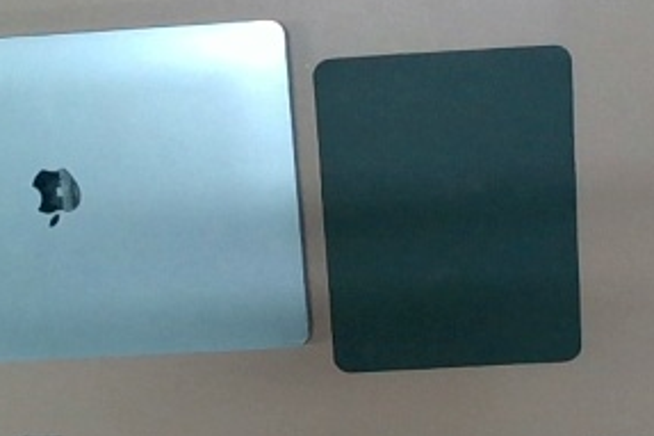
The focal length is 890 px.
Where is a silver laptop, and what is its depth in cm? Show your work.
Location: (48, 197)
Opposite edges: (50, 35), (72, 356)
Size in pixels = √((72 - 50)² + (356 - 35)²) = 322 px
Physical size ≈ 21.2 cm
Depth = focal length · physical size / size in pixels = 890 · 21.2 / 322 = 58.6 cm
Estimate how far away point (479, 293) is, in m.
0.581
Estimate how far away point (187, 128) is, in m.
0.563
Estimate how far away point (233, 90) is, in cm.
55.9
